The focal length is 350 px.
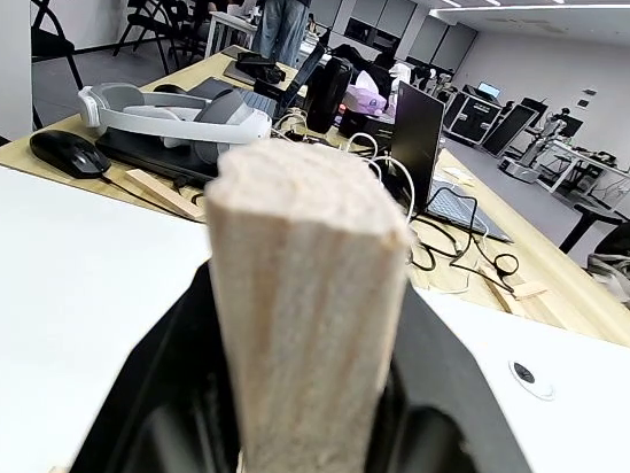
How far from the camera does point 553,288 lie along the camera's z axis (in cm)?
72.5

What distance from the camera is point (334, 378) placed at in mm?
60

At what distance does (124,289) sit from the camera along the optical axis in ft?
1.046

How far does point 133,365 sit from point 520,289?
2.331ft

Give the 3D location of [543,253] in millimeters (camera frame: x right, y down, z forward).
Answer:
(566, 42, 886)

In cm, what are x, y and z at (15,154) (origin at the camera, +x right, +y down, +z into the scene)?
(-38.1, -10.4, 42.8)

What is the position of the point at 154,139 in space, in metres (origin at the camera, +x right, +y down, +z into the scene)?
(-0.255, -0.153, 0.544)

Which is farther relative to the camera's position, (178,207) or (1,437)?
(178,207)

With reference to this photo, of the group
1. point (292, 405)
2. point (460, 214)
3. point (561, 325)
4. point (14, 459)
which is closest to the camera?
point (292, 405)

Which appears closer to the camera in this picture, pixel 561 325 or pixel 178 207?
pixel 178 207

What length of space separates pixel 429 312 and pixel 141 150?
1.773 ft

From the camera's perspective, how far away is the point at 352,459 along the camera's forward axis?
0.217 ft

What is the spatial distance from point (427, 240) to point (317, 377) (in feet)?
2.224

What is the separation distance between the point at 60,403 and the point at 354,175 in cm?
27.0

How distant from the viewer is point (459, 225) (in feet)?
2.679

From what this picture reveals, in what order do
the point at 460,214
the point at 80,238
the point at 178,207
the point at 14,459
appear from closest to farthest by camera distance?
the point at 14,459 < the point at 80,238 < the point at 178,207 < the point at 460,214

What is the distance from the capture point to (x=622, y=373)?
52.2 centimetres

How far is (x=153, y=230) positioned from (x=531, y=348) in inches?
20.72

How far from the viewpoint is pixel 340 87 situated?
1.037 metres

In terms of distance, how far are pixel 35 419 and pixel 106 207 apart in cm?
25.5

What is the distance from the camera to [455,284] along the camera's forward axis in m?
0.588

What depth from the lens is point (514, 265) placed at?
749 millimetres

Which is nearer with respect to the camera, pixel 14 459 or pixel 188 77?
pixel 14 459
